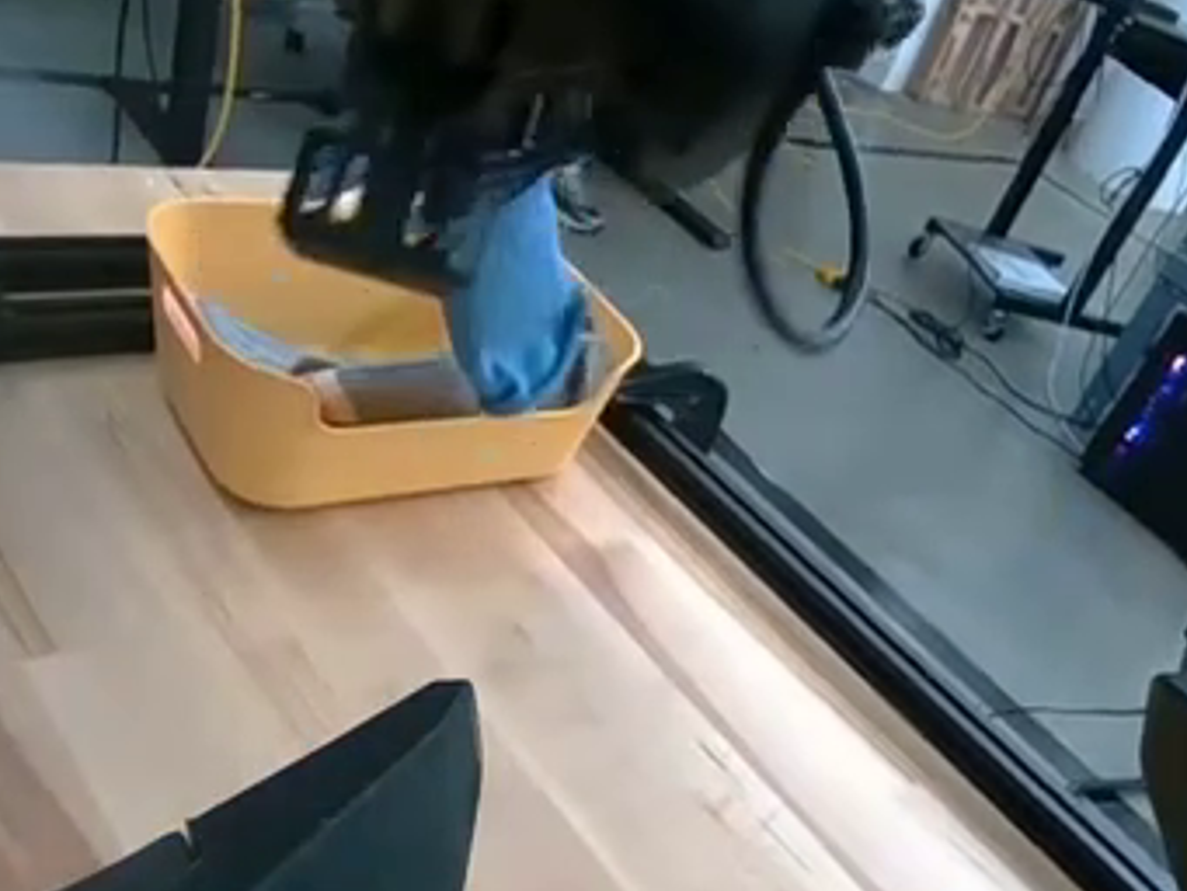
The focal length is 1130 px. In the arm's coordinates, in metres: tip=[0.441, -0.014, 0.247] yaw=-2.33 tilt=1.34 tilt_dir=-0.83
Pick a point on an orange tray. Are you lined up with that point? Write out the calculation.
Orange tray: at (374, 422)
Where the gripper would land if lowered vertically: below the picture
Gap right in the picture ≈ -0.111 m
Gap up in the picture ≈ 0.364 m
Picture right, in the arm's axes = (cos(yaw), sin(yaw)) = (cos(-2.33), sin(-2.33)) = (-0.688, -0.725)
Picture up, in the arm's axes = (-sin(yaw), cos(yaw)) = (0.725, -0.688)
Move = gap right * picture right + gap up * picture up = -0.111 * (-0.688, -0.725) + 0.364 * (0.725, -0.688) = (0.340, -0.170) m
Target = tip + move = (0.441, -0.014) + (0.340, -0.170) = (0.781, -0.184) m
Distance to move = sqrt(0.340^2 + (-0.170)^2) = 0.380 m
Lined up (within 0.02 m)? 0.380 >= 0.02, so no
